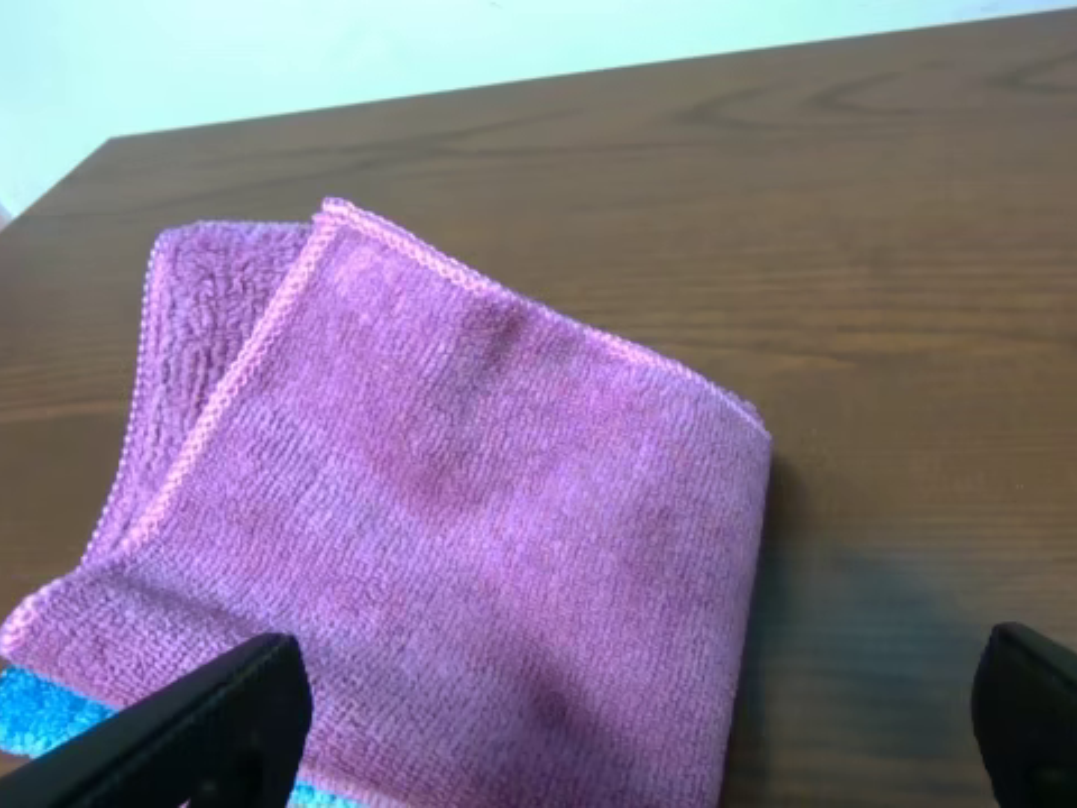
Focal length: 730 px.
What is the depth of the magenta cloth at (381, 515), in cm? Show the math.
Real span ≈ 15.5 cm
Endpoints: (131, 415), (738, 660)
Span in pixels = √((738 - 131)² + (660 - 415)²) = 655 px
Depth = focal length · real span / span in pixels = 730 · 15.5 / 655 = 17.3 cm
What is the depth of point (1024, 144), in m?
0.40
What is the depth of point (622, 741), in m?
0.16
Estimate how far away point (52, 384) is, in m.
0.40
